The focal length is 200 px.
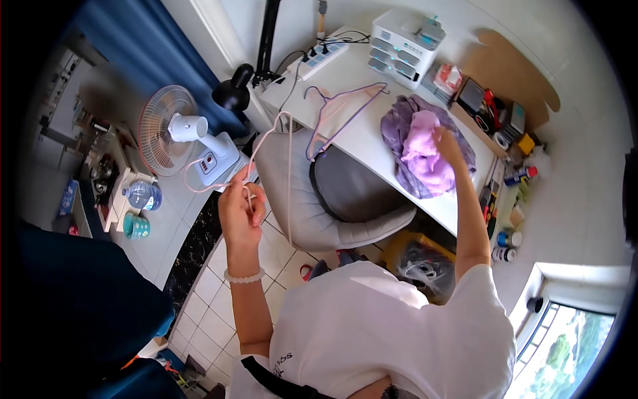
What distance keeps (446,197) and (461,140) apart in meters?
0.23

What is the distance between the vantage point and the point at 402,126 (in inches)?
22.19

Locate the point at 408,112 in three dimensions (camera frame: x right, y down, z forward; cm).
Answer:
(25.0, -27.9, 56.7)

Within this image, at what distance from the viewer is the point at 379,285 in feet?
1.23

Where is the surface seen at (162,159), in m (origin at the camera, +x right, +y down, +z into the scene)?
(-0.690, -0.171, 0.621)

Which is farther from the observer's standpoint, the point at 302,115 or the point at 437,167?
the point at 302,115

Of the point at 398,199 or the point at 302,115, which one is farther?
the point at 398,199

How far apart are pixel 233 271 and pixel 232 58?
699 millimetres

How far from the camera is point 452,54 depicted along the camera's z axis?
560 millimetres

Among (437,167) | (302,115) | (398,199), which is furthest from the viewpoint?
(398,199)

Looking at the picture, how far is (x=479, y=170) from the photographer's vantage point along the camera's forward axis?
591mm

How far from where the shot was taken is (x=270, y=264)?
137.8 cm

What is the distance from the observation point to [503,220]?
56.2cm

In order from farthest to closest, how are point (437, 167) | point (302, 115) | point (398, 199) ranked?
1. point (398, 199)
2. point (302, 115)
3. point (437, 167)

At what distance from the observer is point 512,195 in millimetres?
554

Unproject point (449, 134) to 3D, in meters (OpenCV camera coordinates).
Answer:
(0.289, -0.157, 0.408)

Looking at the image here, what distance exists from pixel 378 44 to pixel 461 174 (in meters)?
0.50

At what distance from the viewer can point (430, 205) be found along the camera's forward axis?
23.44 inches

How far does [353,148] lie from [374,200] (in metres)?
0.36

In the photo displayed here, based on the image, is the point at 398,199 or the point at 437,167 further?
the point at 398,199

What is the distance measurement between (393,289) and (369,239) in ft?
1.23

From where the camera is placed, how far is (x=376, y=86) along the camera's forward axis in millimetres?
652

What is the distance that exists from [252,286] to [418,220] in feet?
4.01
